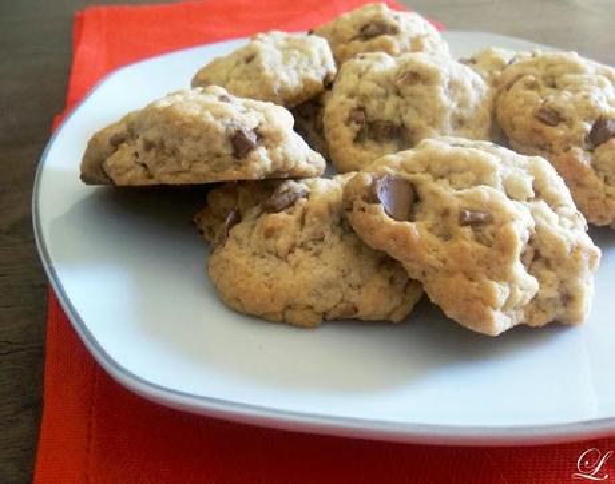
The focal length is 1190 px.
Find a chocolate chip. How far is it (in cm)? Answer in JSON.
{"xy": [284, 199], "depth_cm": 32.6}
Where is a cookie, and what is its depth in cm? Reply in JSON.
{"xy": [480, 231], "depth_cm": 30.1}
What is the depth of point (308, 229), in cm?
32.1
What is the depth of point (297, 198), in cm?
32.7
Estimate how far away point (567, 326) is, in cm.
31.1
